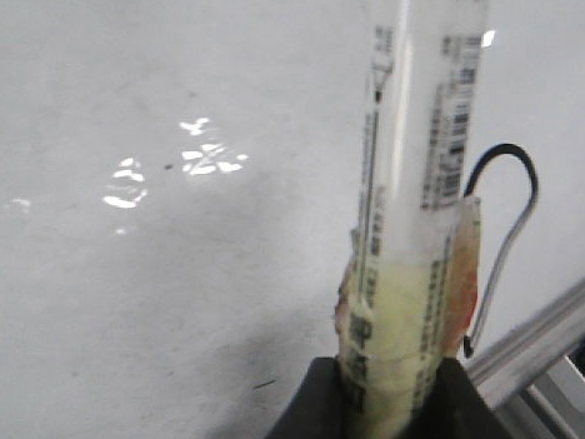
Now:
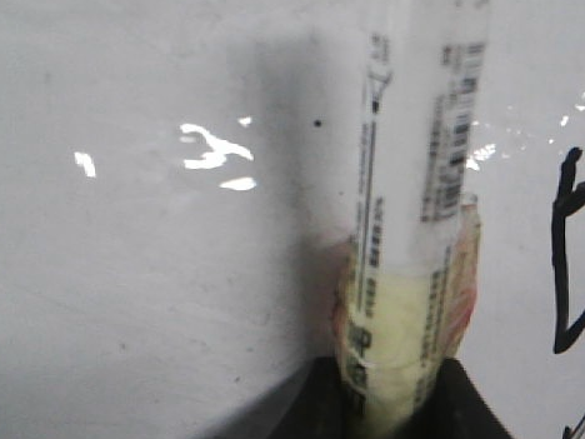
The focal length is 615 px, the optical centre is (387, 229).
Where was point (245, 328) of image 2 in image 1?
[167, 337]
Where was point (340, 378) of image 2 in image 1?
on the gripper
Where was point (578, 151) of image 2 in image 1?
hidden
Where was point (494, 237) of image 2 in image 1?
[353, 207]
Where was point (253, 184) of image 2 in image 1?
[136, 226]
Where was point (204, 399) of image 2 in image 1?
[152, 399]
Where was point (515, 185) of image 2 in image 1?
[358, 162]
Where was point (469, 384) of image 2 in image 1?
on the gripper
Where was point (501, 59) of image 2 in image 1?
[312, 68]
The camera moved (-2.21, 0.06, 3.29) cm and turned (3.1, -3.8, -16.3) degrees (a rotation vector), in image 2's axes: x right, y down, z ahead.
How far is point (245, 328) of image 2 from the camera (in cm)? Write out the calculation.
Same point in image 1: (167, 337)
Lens distortion: small
Corrected for the turn = (167, 337) rotated by (-3.1, 3.8, 16.3) degrees = (184, 309)
Parallax in x = 184 - 245 = -61 px
Pixels from centre = 184 - 387 = -203 px
Depth = (focal length * move right - pixels from centre * move ahead) / parallax = (615 * (-2.21) - (-203) * 3.29) / (-61) = (-1359.15 - (-667.87)) / (-61) = -691.28 / (-61) = 11.3 cm
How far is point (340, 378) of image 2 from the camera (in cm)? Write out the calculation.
Same point in image 1: it moves with the camera, so can't triangulate
Depth by eye: about 10.1 cm
